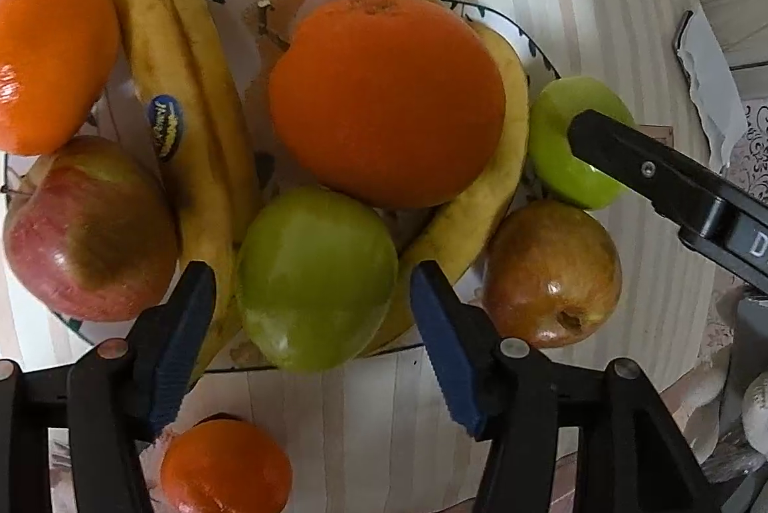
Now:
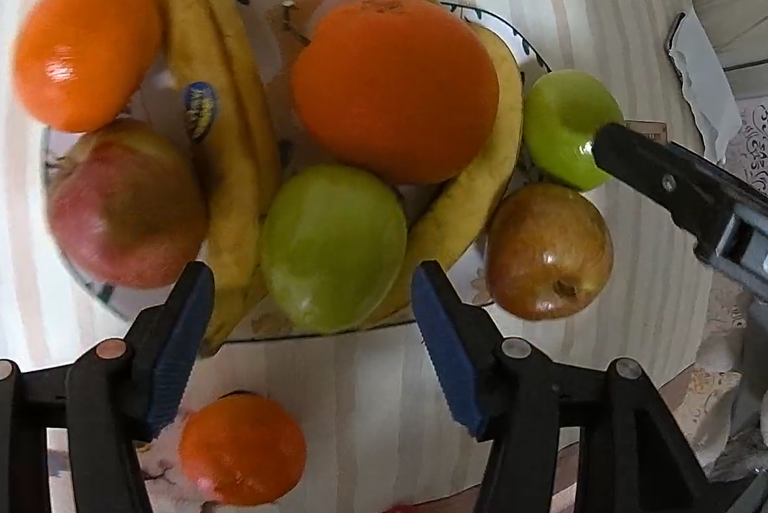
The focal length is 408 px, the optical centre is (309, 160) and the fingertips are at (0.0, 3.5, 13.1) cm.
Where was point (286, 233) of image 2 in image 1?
[262, 266]
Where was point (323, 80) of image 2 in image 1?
[304, 91]
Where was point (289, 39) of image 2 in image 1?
[267, 42]
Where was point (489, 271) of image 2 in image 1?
[489, 295]
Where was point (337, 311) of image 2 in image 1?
[323, 354]
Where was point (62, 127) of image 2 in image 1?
[14, 149]
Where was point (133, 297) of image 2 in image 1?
[103, 329]
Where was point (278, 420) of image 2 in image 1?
[261, 445]
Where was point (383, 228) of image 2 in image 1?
[372, 255]
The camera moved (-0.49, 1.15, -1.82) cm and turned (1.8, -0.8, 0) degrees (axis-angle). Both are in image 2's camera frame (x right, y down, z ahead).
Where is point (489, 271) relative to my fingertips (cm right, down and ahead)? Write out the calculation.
Same point in image 1: (489, 295)
Lens distortion: too large to triangulate
Depth ≈ 16.7 cm
Right of the camera ≈ 8.2 cm
Down from the camera ≈ 5.0 cm
Offset = (right, down, depth) - fingertips = (8.2, 5.0, 16.7) - (0.0, 3.5, 13.1) = (8.2, 1.5, 3.6) cm
Between the fingers? no
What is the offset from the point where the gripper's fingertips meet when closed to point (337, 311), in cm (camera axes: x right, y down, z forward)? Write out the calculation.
Same point in image 1: (323, 354)
Lens distortion: too large to triangulate
Depth ≈ 13.0 cm
Right of the camera ≈ 0.9 cm
Down from the camera ≈ 5.0 cm
Offset = (right, down, depth) - fingertips = (0.9, 5.0, 13.0) - (0.0, 3.5, 13.1) = (0.9, 1.5, -0.1) cm
Between the fingers? maybe
